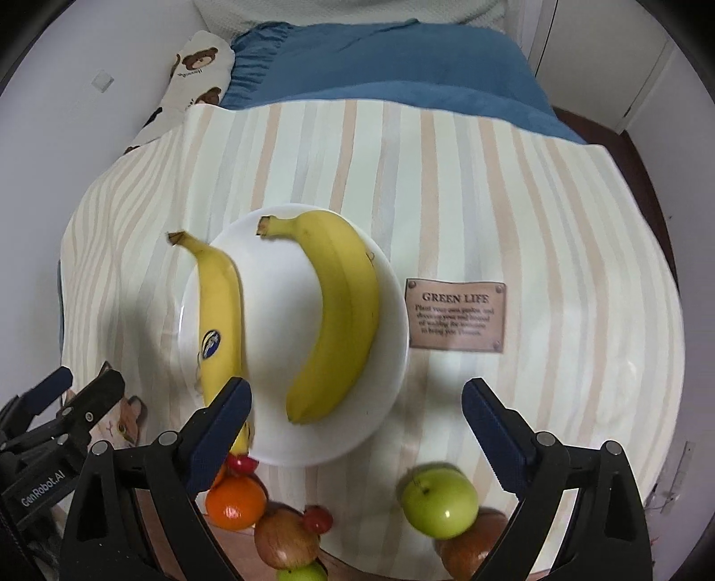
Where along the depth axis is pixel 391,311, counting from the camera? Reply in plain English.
Judging by eye, pixel 391,311 is 7.0 inches from the camera.
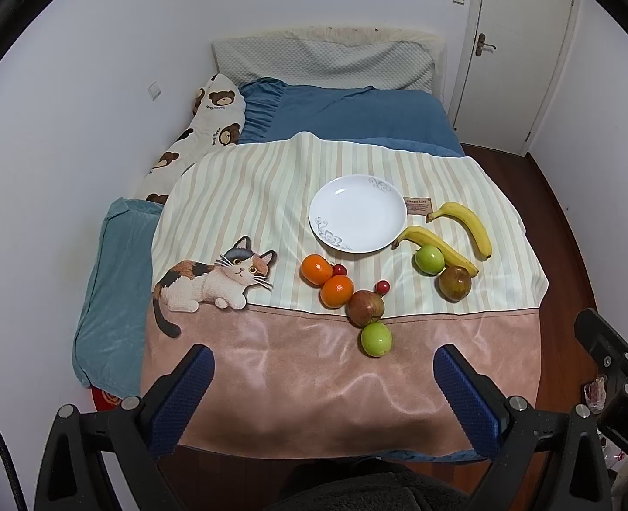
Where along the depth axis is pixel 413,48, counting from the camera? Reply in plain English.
Judging by eye, pixel 413,48 is 47.1 inches from the camera.
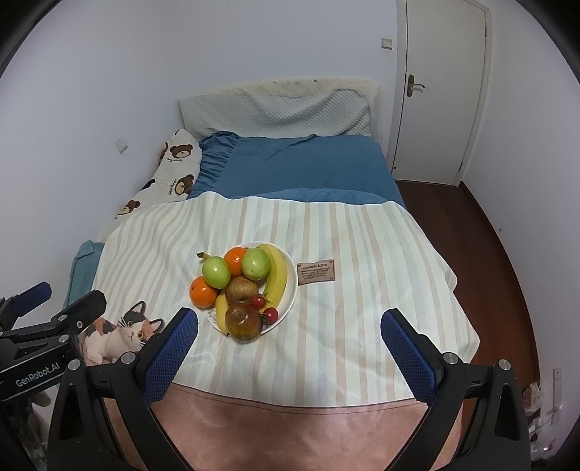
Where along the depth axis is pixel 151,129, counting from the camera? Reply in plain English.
Judging by eye, pixel 151,129 is 44.1 inches from the camera.
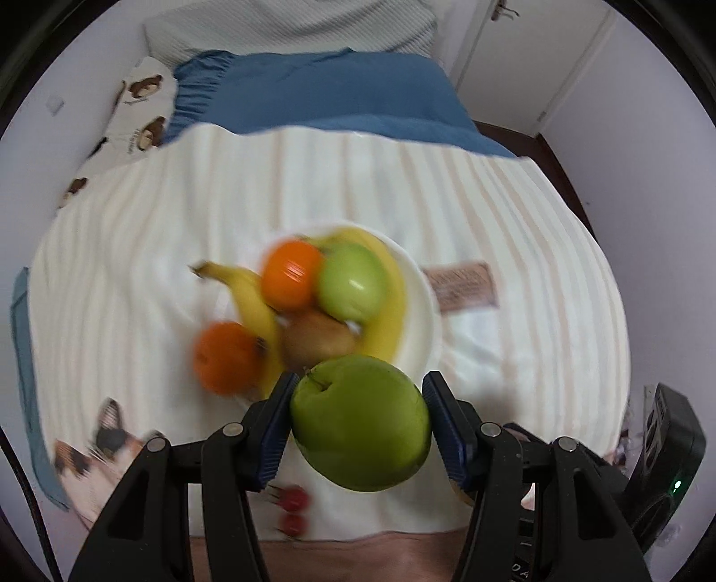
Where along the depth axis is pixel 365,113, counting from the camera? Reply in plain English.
Judging by eye, pixel 365,113 is 29.8 inches from the camera.
